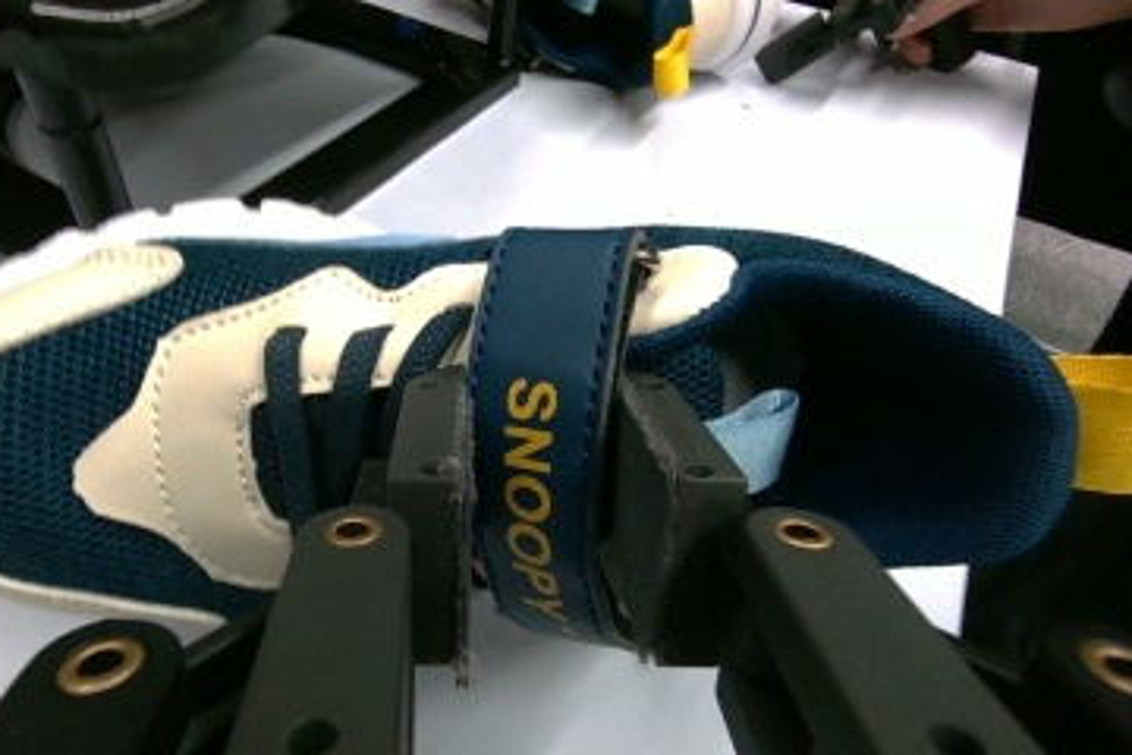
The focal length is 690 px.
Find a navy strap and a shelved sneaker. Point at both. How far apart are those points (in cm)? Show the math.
Navy strap: pixel (551, 325), depth ≈ 10.0 cm
Shelved sneaker: pixel (133, 404), depth ≈ 11.7 cm
Offset across the image ≈ 7.1 cm
Depth offset = 11.7 − 10.0 = 1.7 cm
Distance = √(offset across the image² + depth offset²) = √(7.1² + 1.7²) = 7.3 cm
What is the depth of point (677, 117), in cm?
37.8
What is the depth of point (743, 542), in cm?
7.1
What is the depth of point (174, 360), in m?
0.12
